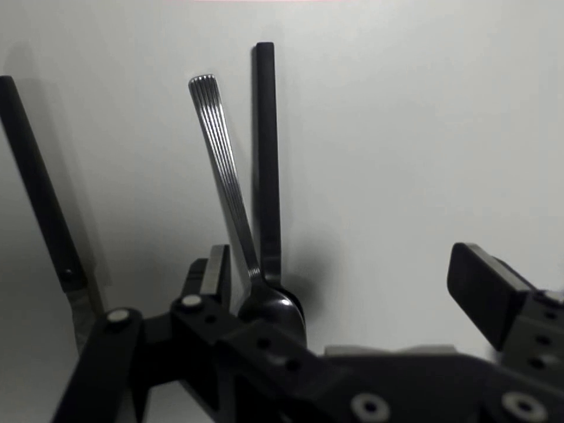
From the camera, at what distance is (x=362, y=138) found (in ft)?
0.797

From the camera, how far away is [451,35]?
236mm

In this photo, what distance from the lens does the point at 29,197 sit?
21.3cm

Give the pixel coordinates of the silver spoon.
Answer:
[226,171]

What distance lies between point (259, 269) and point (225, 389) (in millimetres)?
157

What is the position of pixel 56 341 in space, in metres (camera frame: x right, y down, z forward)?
(-0.131, 0.075, 0.245)

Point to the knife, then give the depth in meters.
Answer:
[41, 194], 0.214 meters

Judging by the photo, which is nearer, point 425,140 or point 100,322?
point 100,322

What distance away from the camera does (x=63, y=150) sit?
0.217 meters

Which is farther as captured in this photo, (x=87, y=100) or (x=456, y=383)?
(x=87, y=100)

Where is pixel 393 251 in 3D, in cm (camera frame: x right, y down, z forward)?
(6.8, 2.4, 26.6)

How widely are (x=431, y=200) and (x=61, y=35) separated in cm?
21.8

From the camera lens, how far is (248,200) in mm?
242

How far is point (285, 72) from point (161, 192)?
0.302 ft

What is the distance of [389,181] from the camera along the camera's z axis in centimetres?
25.3

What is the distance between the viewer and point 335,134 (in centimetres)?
24.0

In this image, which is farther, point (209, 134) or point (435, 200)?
point (435, 200)

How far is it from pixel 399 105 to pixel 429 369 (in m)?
0.183

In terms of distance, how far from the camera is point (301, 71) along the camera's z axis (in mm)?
227

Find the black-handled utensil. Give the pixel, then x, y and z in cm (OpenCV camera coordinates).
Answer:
(269, 161), at (-0.7, -2.7, 23.1)
